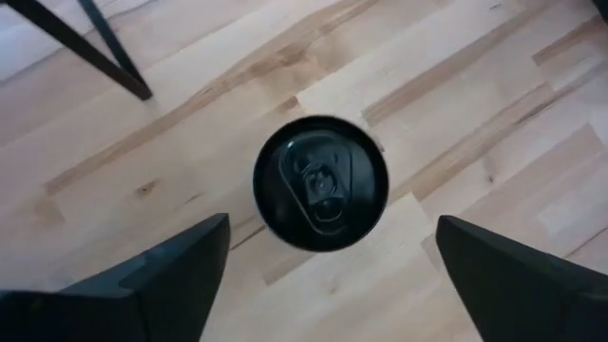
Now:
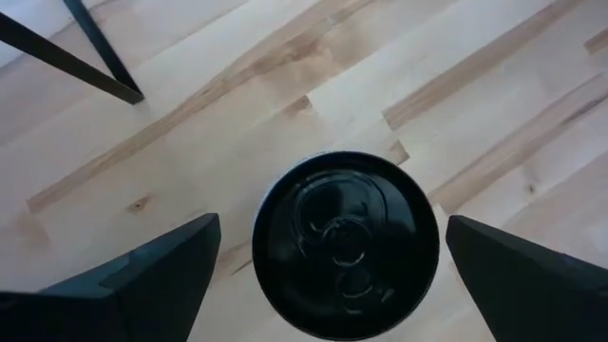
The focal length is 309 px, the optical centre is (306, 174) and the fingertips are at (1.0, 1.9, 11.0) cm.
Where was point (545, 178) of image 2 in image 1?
[503, 170]
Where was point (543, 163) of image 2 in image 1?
[500, 157]
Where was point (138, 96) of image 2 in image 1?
[148, 92]
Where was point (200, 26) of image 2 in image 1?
[205, 34]
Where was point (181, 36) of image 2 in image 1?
[187, 43]
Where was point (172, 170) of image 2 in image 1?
[177, 158]
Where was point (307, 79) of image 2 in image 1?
[296, 82]
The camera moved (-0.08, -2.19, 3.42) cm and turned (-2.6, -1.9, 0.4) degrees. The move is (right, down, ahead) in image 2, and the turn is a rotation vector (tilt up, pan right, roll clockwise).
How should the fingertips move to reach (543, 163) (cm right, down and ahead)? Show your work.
Match in image 1: (500, 157)
Lens distortion: small
With the camera's turn undone = (500, 157) rotated by (2.6, 1.9, -0.4) degrees = (515, 141)
Disparity in x = 515 − 543 = -28 px
Pixels from centre = 515 − 306 = 209 px
Depth = (focal length × move right − pixels from centre × move ahead) / disparity = (309 × (-0.08) − 209 × 3.42) / (-28) = (-24.72 − 714.78) / (-28) = -739.5 / (-28) = 26.4 cm
Right of the camera ≈ 20.6 cm
Down from the camera ≈ -0.9 cm
Offset = (right, down, depth) − fingertips = (20.6, -0.9, 26.4) − (1.0, 1.9, 11.0) = (19.6, -2.8, 15.4) cm
Would closing now pinch that exact spot? no
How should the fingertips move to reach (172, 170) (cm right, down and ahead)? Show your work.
Match in image 1: (177, 158)
Lens distortion: small
With the camera's turn undone = (177, 158) rotated by (2.6, 1.9, -0.4) degrees = (188, 145)
Disparity in y = 145 − 170 = -25 px
Pixels from centre = 145 − 174 = -29 px
Depth = (focal length × move down − pixels from centre × move ahead) / disparity = (309 × (-2.19) − (-29) × 3.42) / (-25) = (-676.71 − (-99.18)) / (-25) = -577.53 / (-25) = 23.1 cm
Right of the camera = (x − centre x) × depth / focal length = (172 − 306) × 23.1 / 309 = -10.0 cm
Down from the camera = (y − centre y) × depth / focal length = (170 − 174) × 23.1 / 309 = -0.3 cm
Offset = (right, down, depth) − fingertips = (-10.0, -0.3, 23.1) − (1.0, 1.9, 11.0) = (-11.0, -2.2, 12.1) cm
Would closing now pinch that exact spot? no
